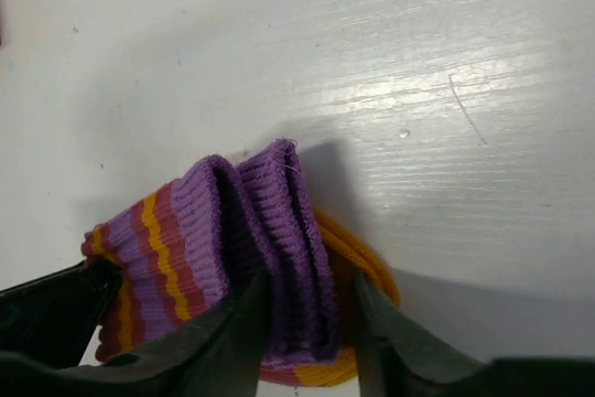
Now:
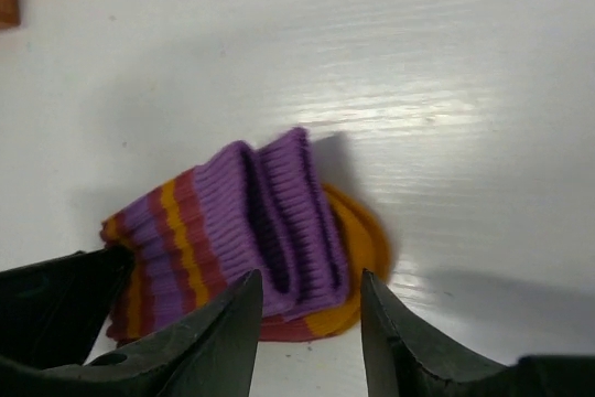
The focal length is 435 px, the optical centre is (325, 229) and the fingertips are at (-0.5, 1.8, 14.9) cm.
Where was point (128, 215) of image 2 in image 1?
[112, 229]
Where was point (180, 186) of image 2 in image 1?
[160, 203]
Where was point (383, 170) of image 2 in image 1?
[381, 180]
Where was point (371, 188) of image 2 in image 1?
[368, 203]
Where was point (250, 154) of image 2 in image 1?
[228, 172]
